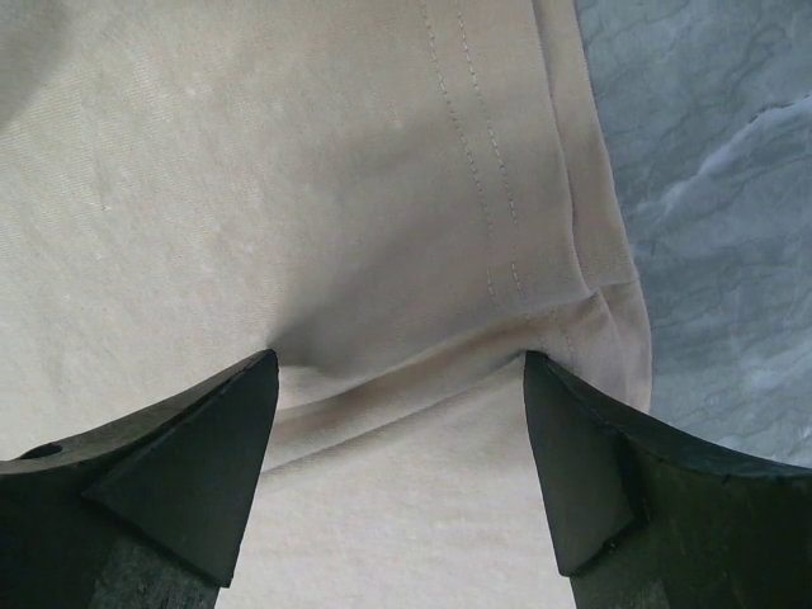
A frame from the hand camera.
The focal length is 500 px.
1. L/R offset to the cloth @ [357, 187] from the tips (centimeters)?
Close to 1 centimeter to the left.
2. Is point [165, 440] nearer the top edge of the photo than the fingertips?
No.
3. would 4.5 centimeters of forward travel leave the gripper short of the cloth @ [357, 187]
no
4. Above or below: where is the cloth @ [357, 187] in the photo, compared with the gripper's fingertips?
In the photo, the cloth @ [357, 187] is above the gripper's fingertips.
